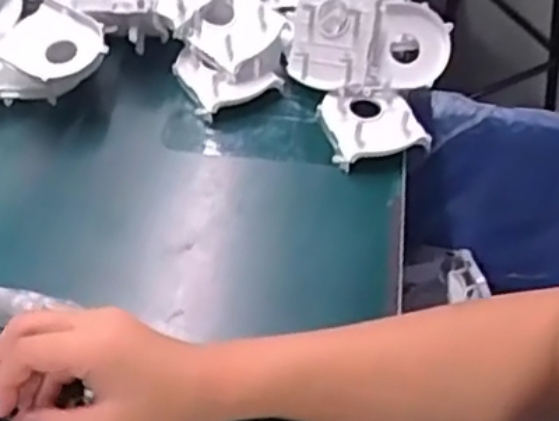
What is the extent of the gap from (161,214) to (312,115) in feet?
0.467

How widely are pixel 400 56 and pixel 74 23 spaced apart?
243 millimetres

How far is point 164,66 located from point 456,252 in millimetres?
476

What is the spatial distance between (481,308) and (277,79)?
26.2 cm

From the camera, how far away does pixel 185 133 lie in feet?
2.023

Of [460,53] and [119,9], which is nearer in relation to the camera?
[119,9]

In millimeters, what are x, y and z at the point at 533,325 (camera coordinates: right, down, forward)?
(135, 61, 437)

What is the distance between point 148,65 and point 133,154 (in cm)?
7.8

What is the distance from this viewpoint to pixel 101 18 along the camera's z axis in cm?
61.8

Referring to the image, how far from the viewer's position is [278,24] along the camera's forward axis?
2.146 feet

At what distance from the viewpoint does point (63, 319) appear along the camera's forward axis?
0.412m

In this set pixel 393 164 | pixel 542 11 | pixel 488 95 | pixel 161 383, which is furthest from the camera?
pixel 542 11

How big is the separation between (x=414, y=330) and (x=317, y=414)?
0.232ft

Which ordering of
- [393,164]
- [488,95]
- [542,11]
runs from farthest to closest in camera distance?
[542,11], [488,95], [393,164]

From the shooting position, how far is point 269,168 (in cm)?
59.2

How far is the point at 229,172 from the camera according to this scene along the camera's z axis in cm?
59.0

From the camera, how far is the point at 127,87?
0.633 m

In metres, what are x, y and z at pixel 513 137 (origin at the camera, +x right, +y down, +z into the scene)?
(0.241, -0.073, 0.869)

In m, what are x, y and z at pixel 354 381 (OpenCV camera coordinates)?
(0.040, 0.091, 0.431)

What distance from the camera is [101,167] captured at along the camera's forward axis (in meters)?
0.594

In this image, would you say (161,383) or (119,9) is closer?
(161,383)

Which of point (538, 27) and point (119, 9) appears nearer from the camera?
point (119, 9)

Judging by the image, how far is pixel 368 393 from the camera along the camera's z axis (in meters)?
0.431
